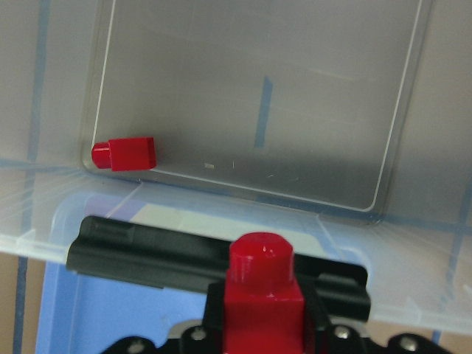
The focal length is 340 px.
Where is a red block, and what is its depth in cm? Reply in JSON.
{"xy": [128, 154], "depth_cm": 32.9}
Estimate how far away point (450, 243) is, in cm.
38.2
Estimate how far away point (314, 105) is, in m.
0.361
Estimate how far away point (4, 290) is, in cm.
38.1
